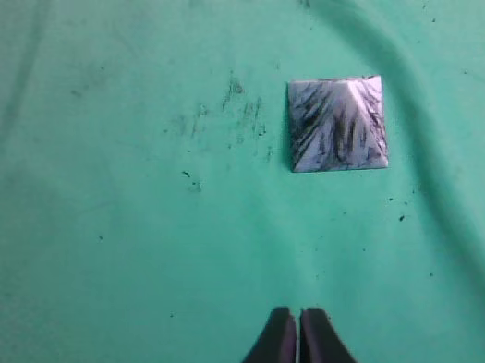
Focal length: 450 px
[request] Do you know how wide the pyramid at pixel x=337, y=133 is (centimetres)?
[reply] 5.9
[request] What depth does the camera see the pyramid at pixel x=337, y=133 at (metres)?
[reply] 0.281
